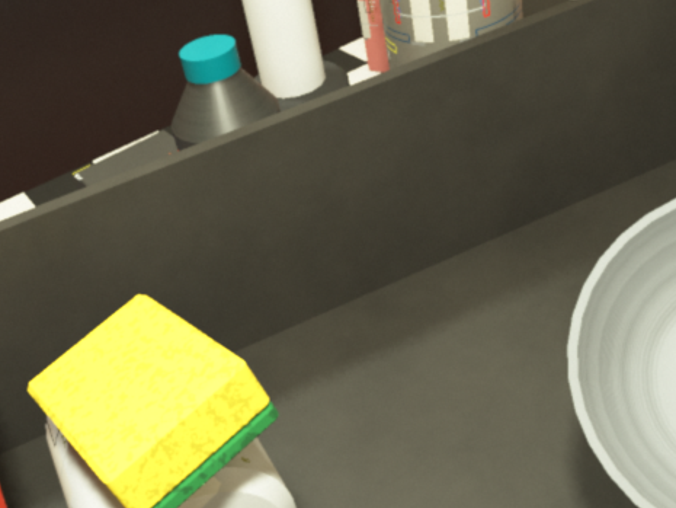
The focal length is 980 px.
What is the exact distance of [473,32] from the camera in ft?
1.706

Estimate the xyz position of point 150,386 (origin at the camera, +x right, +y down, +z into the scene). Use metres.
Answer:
(-0.064, 0.045, 0.328)

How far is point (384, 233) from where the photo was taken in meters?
0.517

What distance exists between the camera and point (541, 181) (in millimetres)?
547

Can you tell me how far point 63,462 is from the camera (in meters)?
0.381

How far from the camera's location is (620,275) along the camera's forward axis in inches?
13.55

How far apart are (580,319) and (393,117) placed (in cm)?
18.2

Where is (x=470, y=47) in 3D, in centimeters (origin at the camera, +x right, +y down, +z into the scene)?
(6.4, -10.0, 48.5)

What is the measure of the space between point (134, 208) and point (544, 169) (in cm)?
23.0

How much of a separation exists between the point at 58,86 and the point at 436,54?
53.6 cm

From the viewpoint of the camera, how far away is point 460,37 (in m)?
0.520

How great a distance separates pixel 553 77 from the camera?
0.516m

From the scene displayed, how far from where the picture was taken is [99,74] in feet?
3.065

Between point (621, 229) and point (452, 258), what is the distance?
9.1 cm
